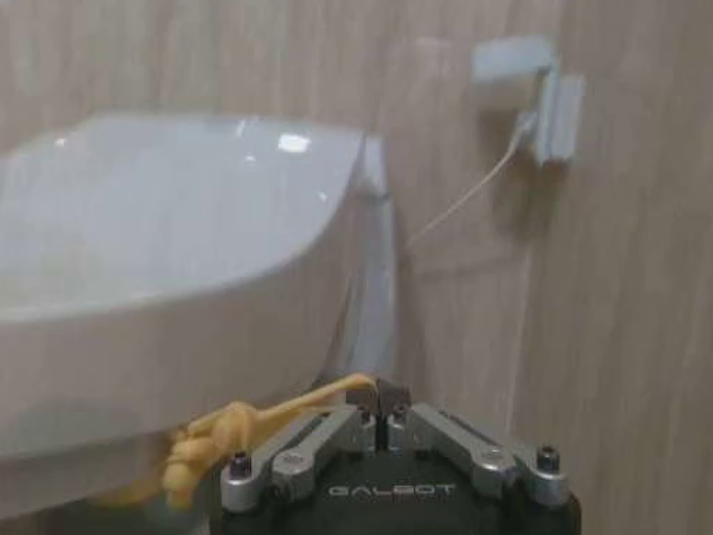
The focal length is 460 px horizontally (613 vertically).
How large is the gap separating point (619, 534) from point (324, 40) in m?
0.655

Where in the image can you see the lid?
(117, 218)

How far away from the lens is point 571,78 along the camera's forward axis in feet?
2.168

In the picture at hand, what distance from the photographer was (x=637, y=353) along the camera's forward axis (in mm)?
460

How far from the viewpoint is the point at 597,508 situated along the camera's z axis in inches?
20.17

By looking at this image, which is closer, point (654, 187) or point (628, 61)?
point (654, 187)

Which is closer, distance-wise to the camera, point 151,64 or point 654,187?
point 654,187

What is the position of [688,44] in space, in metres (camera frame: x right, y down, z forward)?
(0.311, -0.157, 0.418)

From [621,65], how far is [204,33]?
637 mm

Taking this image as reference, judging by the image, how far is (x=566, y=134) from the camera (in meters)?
0.646

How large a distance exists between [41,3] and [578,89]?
888mm

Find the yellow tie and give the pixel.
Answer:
(239, 425)

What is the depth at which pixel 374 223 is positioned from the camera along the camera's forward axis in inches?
24.96

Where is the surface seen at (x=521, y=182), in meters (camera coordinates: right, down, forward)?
(0.265, -0.102, 0.726)

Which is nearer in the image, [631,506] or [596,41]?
[631,506]

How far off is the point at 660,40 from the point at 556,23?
26.0 cm

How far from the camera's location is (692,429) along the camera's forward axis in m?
0.366

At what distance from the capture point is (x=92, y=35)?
78.7 centimetres

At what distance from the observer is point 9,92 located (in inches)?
31.86
